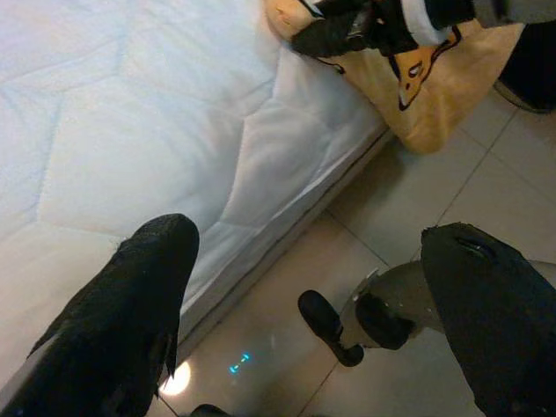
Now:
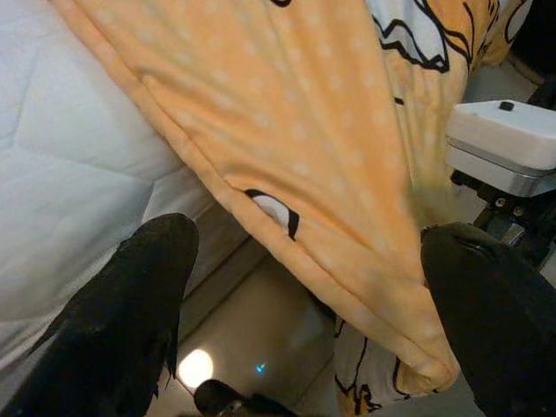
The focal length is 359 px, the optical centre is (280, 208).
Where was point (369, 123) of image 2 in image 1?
hidden
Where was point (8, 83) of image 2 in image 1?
[27, 147]
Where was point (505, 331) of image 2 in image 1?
on the gripper
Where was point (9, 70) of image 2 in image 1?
[28, 133]
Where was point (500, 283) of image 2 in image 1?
on the gripper
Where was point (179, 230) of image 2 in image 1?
on the gripper
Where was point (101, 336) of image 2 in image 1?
on the gripper
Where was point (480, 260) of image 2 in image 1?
on the gripper
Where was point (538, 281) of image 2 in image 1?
on the gripper
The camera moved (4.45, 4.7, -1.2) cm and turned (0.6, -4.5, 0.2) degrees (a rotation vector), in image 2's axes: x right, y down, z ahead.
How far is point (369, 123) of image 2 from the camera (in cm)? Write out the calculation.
Same point in image 1: hidden, so can't triangulate
Depth by eye ≈ 23.2 cm
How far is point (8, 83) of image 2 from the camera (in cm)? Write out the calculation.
Same point in image 1: (27, 147)
Lens distortion: small
Without the rotation = (27, 147) rotated by (-0.6, 4.5, -0.2) degrees = (67, 155)
Disparity in y = 155 − 83 = 72 px
Pixels from centre = 155 − 208 = -53 px
Depth = (focal length × move down − pixels from centre × move ahead) / disparity = (359 × 4.7 − (-53) × (-1.2)) / 72 = (1687.3 − 63.6) / 72 = 1623.7 / 72 = 22.6 cm
